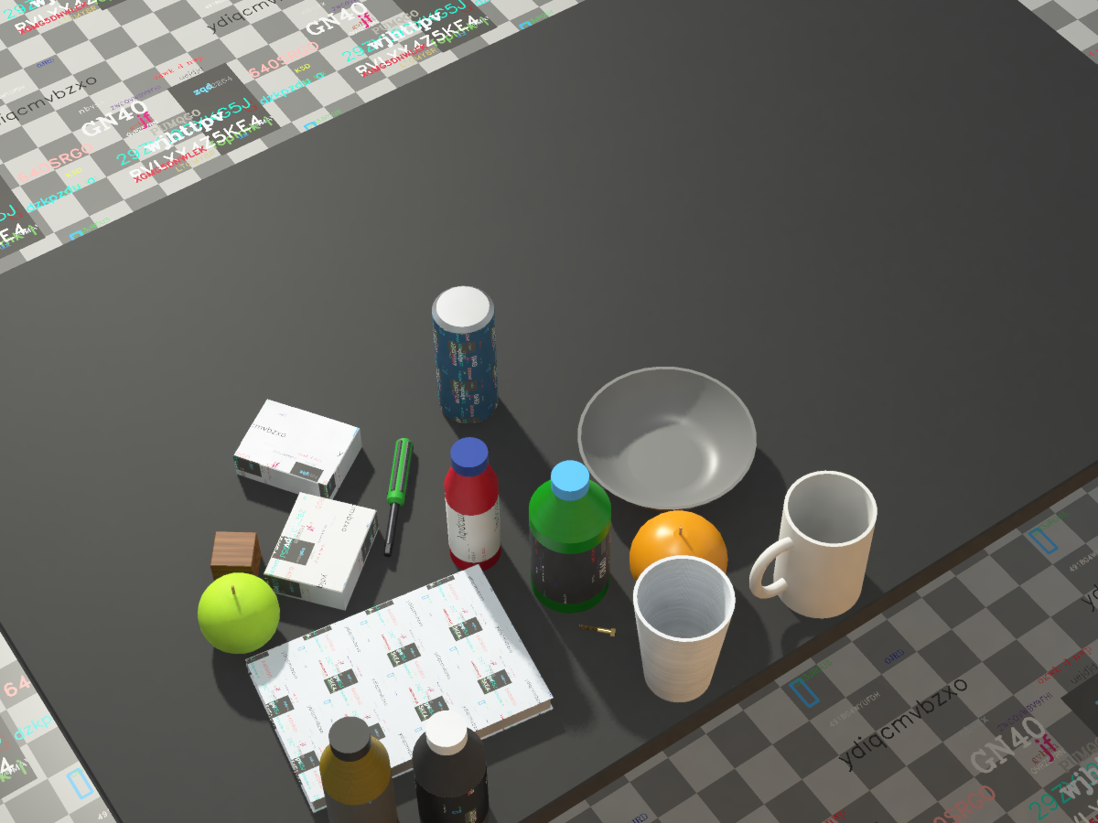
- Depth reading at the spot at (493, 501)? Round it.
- 1.7 m.
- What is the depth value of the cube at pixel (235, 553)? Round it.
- 1.7 m.
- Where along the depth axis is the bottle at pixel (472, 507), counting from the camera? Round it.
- 1.7 m.
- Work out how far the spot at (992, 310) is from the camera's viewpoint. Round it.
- 1.9 m.
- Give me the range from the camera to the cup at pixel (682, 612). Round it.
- 1.7 m.
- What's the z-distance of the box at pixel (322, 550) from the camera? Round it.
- 1.7 m.
